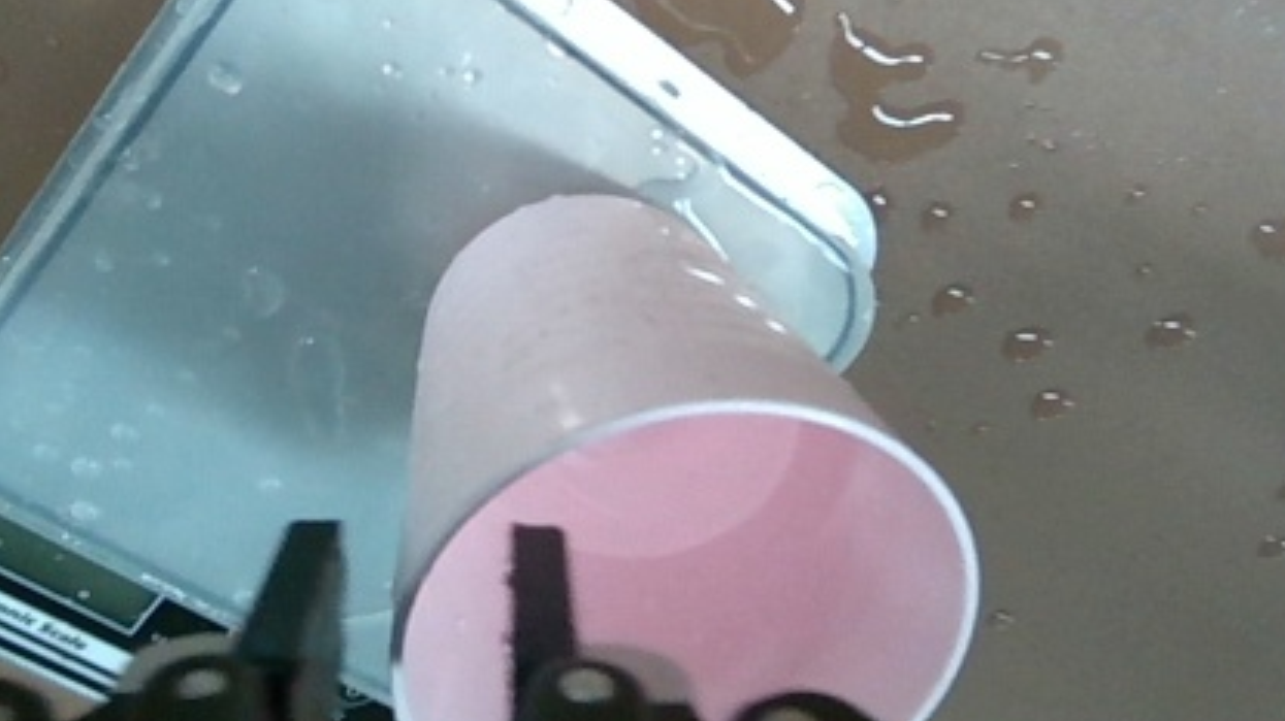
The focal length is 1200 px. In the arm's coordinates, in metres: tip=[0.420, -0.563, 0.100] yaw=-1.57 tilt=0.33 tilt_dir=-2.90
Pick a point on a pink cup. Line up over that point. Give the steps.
Pink cup: pixel (617, 397)
Spot straight below the gripper: (423, 640)
Gap right in the picture ≈ 0.024 m
Gap up in the picture ≈ 0.042 m
Picture right, in the arm's axes = (cos(yaw), sin(yaw)) = (cos(-1.57), sin(-1.57)) = (0.001, -1.000)
Picture up, in the arm's axes = (-sin(yaw), cos(yaw)) = (1.000, 0.001)
Move = gap right × picture right + gap up × picture up = 0.024 × (0.001, -1.000) + 0.042 × (1.000, 0.001) = (0.042, -0.024) m
Target = tip + move = (0.420, -0.563) + (0.042, -0.024) = (0.462, -0.587) m
Distance to move = √(0.042² + (-0.024)²) = 0.048 m
Lined up before the move (within 0.02 m)? 0.048 ≥ 0.02, so no
